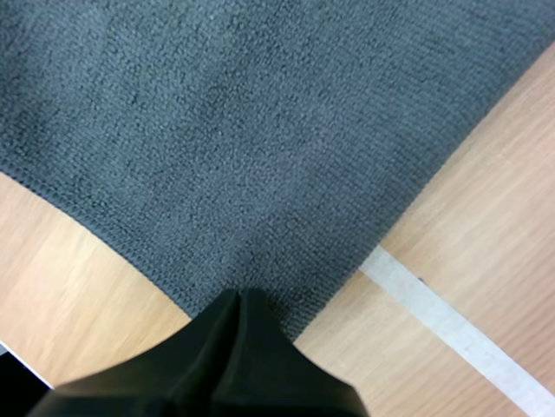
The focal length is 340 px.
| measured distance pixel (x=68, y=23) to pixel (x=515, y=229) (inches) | 7.0 |
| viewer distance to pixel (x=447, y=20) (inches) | 4.2 |
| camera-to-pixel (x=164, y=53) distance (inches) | 4.7 |
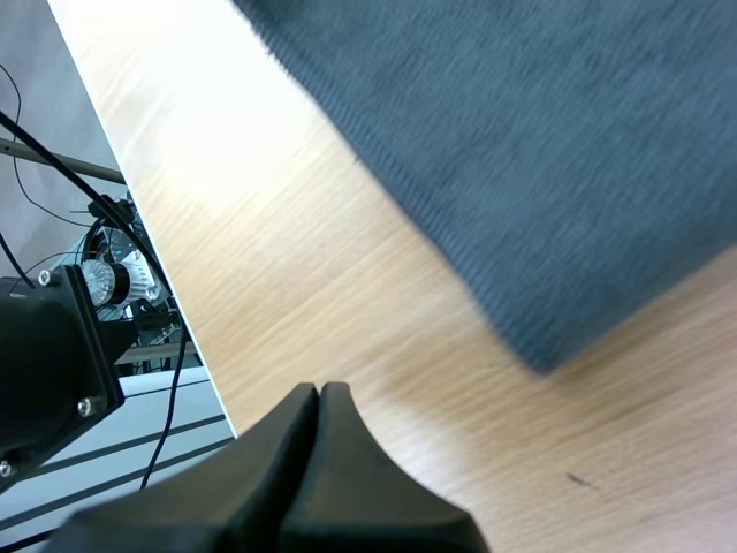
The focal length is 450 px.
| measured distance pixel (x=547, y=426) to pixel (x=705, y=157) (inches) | 3.1 |
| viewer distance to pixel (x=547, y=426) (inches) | 4.9 |
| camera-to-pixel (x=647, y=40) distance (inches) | 4.5 |
